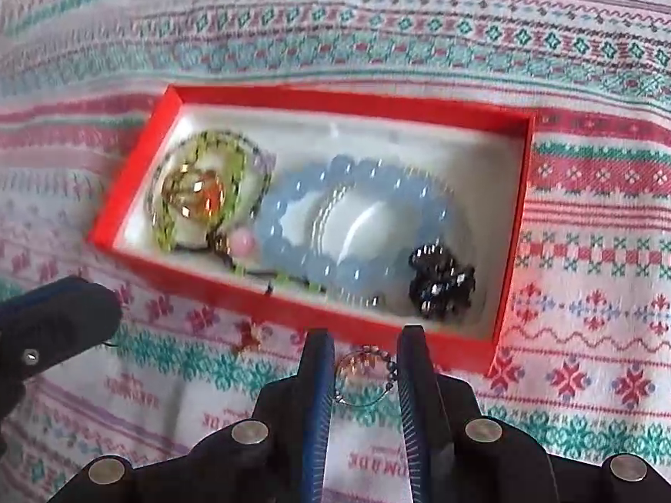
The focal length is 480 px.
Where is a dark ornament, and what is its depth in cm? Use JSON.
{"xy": [442, 282], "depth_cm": 15.7}
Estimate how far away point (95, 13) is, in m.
0.36
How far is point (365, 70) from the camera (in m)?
0.25
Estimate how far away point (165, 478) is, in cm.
6.8
